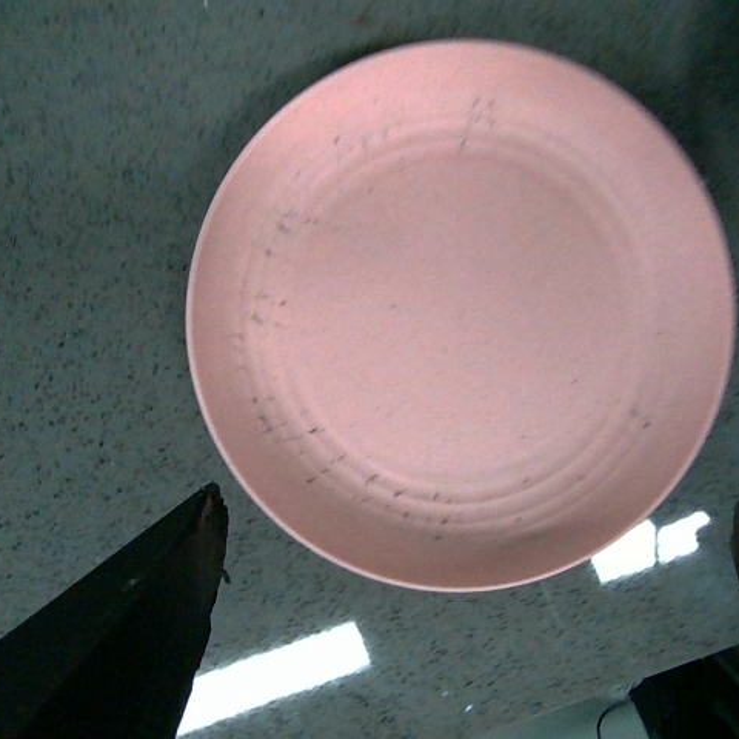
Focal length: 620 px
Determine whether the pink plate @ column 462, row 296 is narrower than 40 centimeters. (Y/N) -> Y
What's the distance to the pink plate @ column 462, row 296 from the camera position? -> 27.3 centimeters
